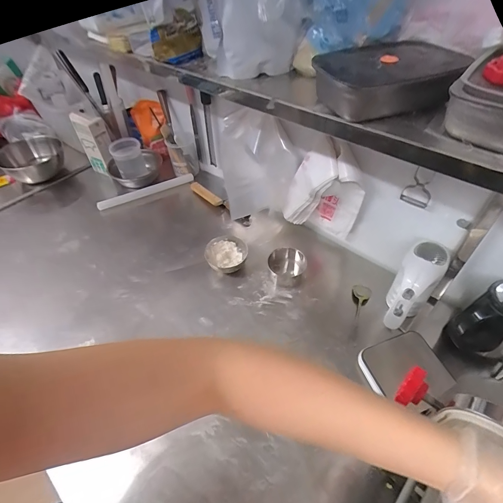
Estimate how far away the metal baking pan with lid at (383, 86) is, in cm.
43.5
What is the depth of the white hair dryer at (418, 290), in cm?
66.9
